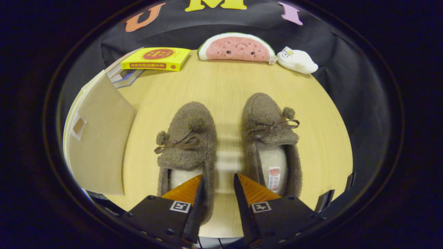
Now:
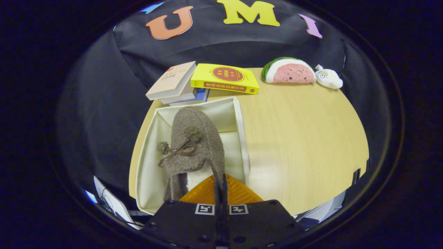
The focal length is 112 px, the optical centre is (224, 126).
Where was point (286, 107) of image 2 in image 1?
[201, 81]
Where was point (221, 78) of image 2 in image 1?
[146, 58]
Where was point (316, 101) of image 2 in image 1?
[264, 79]
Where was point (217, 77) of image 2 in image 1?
[143, 57]
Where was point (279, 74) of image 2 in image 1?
[213, 48]
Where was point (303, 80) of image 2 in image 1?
[250, 56]
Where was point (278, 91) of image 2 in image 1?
[209, 67]
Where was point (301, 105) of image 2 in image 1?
[228, 80]
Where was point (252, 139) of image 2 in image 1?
[137, 117]
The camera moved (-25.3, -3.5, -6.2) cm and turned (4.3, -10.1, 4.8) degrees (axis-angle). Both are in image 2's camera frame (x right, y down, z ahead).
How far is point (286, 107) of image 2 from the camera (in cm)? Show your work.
Same point in image 1: (201, 81)
Lens distortion: too large to triangulate
Estimated depth ≈ 36.3 cm
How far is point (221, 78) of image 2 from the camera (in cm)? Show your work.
Same point in image 1: (146, 58)
Lens distortion: too large to triangulate
Estimated depth ≈ 38.4 cm
